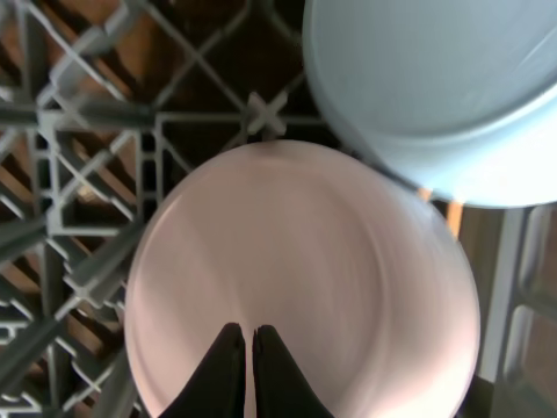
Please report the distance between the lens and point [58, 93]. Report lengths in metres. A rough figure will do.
It's 0.16 m away.
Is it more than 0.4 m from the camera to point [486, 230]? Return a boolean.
false
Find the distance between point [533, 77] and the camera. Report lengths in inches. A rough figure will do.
The depth is 3 in.
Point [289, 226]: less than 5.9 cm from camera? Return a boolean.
false
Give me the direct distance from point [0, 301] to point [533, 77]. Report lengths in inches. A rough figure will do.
I'd say 9 in.
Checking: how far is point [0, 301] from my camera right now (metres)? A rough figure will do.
It's roughly 0.17 m from the lens.
